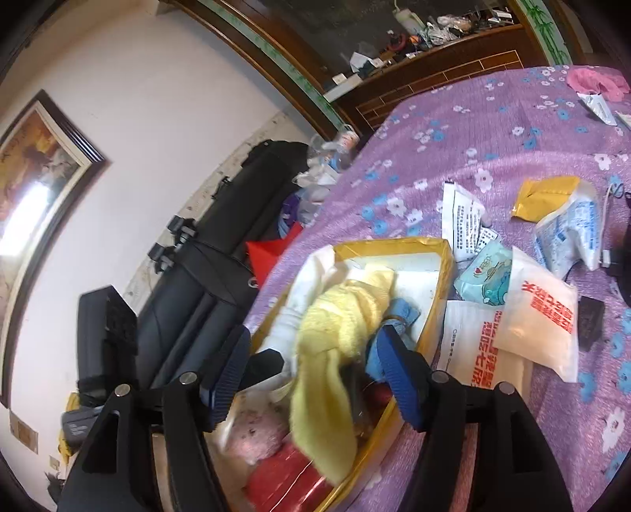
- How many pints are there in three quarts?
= There are six pints in three quarts.
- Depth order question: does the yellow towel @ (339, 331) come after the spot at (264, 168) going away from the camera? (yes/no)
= No
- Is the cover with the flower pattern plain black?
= No, it's purple.
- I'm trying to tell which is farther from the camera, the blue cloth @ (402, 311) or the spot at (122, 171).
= spot at (122, 171)
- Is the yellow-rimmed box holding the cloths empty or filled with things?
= It is filled with cloths and other items.
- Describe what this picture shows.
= Dark gripper jaws hang over a yellow-rimmed box of cloths beside a purple flowered surface with several small packets on it, with a black padded seat and a framed picture behind.
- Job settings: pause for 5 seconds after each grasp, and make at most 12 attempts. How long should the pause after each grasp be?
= 5 seconds
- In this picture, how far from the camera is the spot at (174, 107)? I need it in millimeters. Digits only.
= 1094
